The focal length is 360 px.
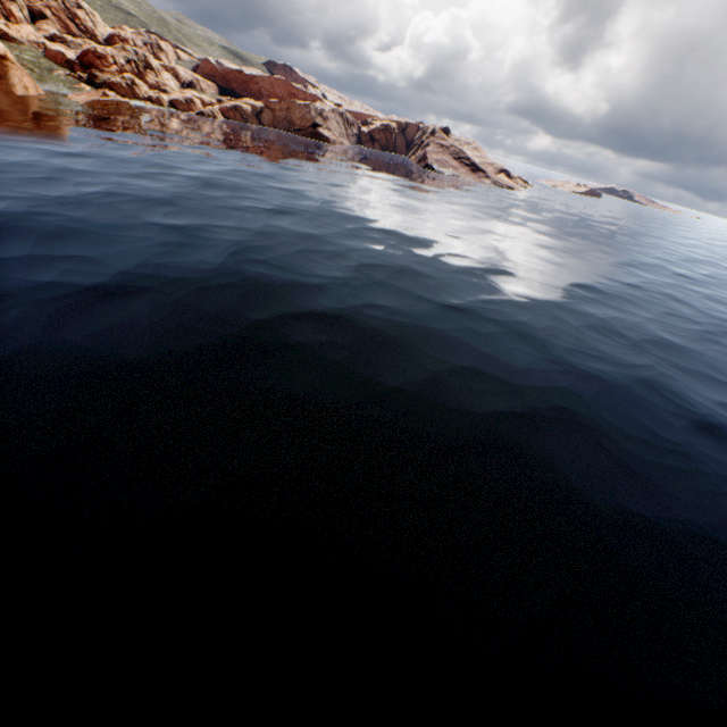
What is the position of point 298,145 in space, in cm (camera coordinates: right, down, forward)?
(-1406, -4683, 7825)

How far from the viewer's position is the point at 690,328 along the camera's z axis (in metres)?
30.8

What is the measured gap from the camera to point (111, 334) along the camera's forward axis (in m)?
14.0

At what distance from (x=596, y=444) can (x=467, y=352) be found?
6966 millimetres

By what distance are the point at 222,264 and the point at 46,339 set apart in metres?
10.1

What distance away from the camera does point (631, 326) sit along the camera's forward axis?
2786 centimetres

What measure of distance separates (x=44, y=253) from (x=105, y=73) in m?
88.3

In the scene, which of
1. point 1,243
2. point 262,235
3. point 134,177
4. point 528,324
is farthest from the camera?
point 134,177

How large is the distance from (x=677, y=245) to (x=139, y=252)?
10100cm

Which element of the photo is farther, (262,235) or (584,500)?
(262,235)

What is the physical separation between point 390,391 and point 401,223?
30019 mm

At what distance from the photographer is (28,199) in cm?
2284

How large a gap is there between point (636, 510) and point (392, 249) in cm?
2473

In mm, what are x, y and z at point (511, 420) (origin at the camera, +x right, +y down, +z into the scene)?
(6095, 2359, 14945)

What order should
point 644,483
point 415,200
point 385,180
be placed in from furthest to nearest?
point 385,180 → point 415,200 → point 644,483

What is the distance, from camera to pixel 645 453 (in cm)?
1508

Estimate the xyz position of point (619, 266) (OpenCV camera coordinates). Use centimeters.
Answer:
(3264, -1237, 4631)

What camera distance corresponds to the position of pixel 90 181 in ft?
93.5

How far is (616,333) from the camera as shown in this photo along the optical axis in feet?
85.2

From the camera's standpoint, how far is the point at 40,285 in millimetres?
15578

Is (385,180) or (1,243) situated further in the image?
(385,180)

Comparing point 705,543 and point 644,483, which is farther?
point 644,483

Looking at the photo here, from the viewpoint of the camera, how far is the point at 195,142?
53.8 meters
